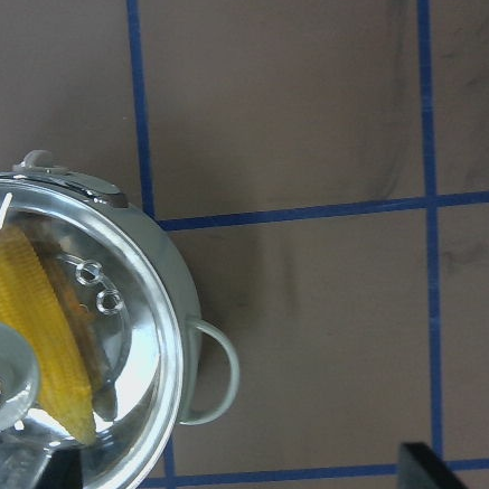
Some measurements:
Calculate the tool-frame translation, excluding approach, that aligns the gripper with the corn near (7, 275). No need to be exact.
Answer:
left by 15 centimeters / up by 3 centimeters
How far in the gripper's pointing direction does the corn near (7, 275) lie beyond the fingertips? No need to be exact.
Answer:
roughly 22 centimeters
